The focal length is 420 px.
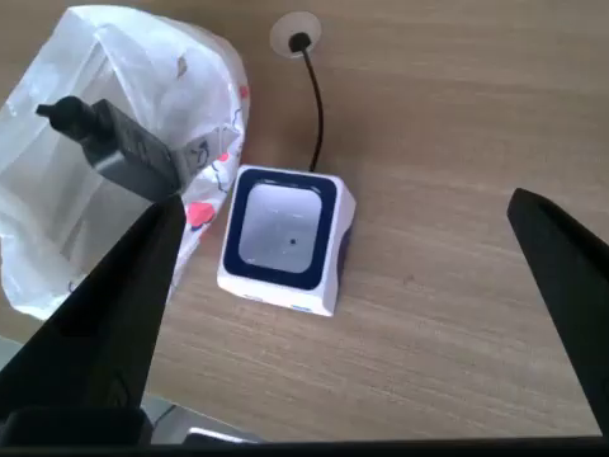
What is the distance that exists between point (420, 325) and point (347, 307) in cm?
6.4

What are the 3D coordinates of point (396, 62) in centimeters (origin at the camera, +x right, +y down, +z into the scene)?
(9.3, -16.8, 41.6)

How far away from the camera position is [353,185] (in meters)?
0.392

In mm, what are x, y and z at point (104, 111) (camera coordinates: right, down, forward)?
(-168, -99, 349)

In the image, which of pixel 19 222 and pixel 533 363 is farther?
pixel 19 222

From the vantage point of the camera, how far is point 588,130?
35.5 cm

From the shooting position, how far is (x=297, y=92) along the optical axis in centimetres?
43.1

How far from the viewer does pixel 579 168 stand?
0.349 metres

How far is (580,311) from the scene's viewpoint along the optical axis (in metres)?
0.089

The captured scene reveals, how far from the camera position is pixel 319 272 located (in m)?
0.316

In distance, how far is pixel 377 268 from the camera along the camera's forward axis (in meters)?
0.368

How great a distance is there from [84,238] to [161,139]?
0.133 metres

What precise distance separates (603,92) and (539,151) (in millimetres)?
79

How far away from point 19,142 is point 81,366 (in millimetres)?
444

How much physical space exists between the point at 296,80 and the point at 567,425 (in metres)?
0.391

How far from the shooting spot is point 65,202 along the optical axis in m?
0.448

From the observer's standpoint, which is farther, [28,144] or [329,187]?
[28,144]

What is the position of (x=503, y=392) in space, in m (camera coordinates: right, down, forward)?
(0.157, 0.130, 0.323)

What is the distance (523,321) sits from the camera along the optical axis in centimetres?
33.1

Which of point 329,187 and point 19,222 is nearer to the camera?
point 329,187

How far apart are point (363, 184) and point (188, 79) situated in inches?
8.26
